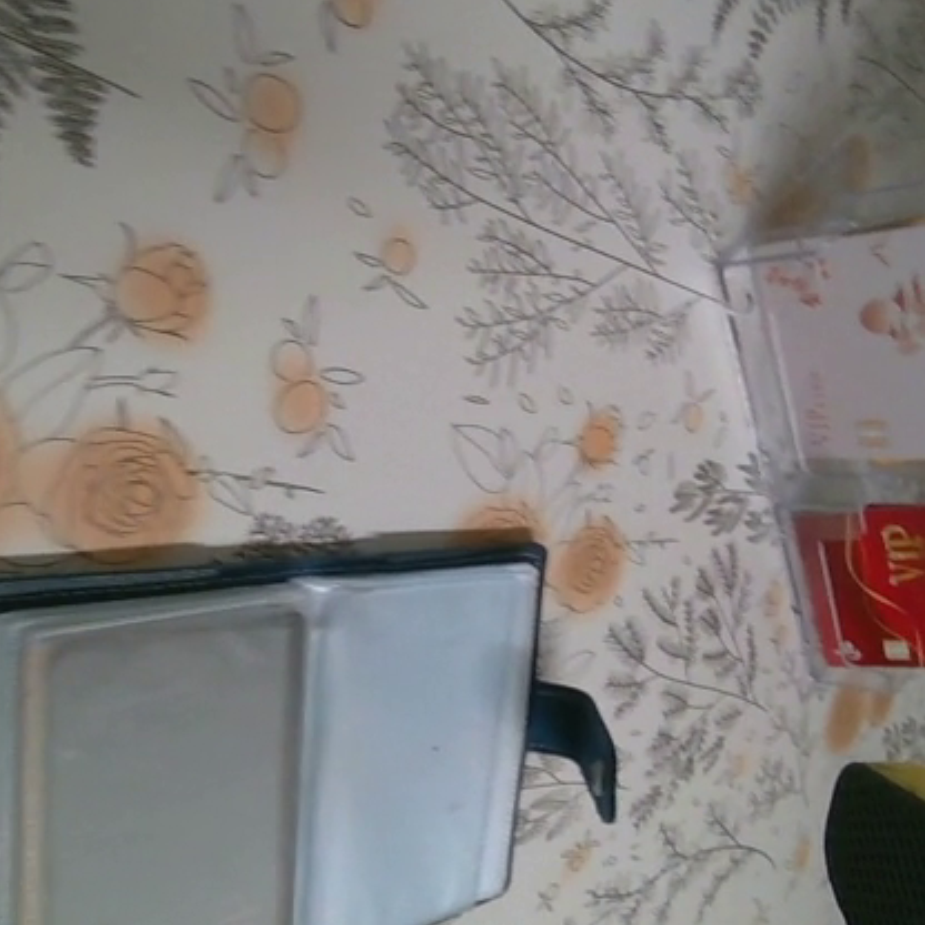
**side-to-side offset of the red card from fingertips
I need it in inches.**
7.3 inches to the right.

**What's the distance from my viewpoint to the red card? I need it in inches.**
Approx. 12.9 inches.

